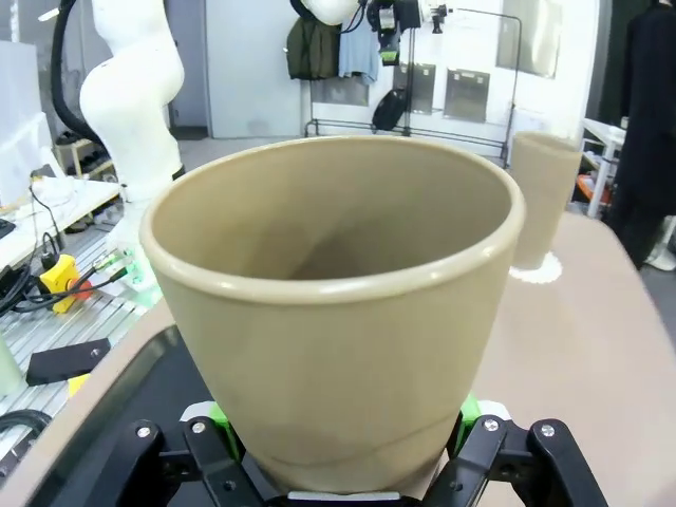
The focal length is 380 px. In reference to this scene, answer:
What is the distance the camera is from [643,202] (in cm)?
142.5

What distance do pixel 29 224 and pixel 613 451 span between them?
3.648ft

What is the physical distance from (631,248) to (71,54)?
4.158 meters

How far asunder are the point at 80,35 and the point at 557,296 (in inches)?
144.05

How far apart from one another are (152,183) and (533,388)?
0.568 m

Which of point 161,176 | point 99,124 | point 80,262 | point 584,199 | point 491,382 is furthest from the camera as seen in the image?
point 584,199

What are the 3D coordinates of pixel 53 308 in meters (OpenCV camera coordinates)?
(-0.522, 0.076, 0.555)

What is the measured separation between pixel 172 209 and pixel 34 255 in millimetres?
846

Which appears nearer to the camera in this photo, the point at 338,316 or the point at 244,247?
the point at 338,316

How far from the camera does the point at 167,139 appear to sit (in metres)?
0.518

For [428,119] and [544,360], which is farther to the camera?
[428,119]

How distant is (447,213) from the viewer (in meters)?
0.101

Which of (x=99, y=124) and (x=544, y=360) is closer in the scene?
(x=544, y=360)

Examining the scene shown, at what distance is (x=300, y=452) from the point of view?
0.255 feet

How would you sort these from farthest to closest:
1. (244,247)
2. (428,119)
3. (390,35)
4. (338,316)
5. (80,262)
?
1. (428,119)
2. (80,262)
3. (390,35)
4. (244,247)
5. (338,316)

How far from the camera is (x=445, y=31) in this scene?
117.36 inches

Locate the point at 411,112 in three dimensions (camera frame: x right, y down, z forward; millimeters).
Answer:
(692, -1522, 3535)

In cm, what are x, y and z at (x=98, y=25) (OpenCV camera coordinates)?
(-35.2, -35.0, 39.6)

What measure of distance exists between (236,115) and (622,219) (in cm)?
376.0

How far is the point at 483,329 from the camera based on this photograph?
0.230 ft

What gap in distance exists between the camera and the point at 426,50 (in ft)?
10.279

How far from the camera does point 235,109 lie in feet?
12.650

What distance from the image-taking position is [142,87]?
16.88 inches
